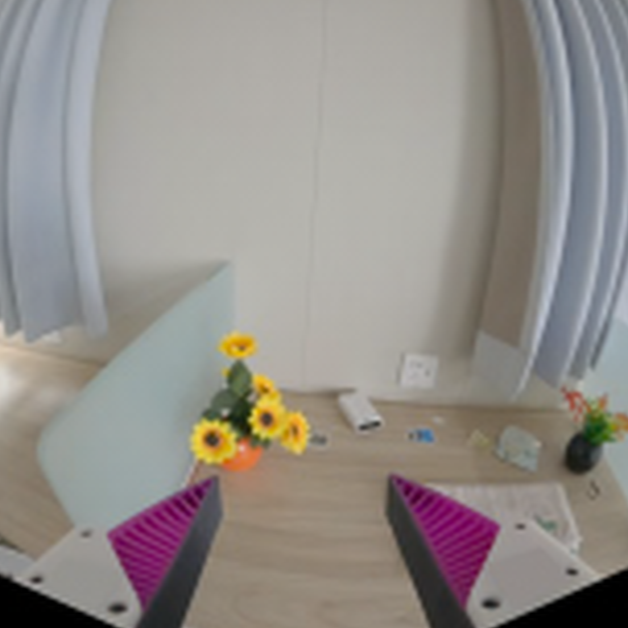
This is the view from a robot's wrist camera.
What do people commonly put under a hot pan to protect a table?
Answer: A trivet or heat mat
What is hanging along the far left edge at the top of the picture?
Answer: A pale blue-grey curtain
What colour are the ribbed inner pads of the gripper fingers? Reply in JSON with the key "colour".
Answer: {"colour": "magenta"}
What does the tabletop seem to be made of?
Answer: It seems to be made of light wood or a wood-effect laminate.
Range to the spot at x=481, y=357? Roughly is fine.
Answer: Measured from the camera, the spot at x=481, y=357 is 73 cm away.
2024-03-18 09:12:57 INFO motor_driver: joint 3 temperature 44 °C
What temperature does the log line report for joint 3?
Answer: The log line reports 44 °C for joint 3.
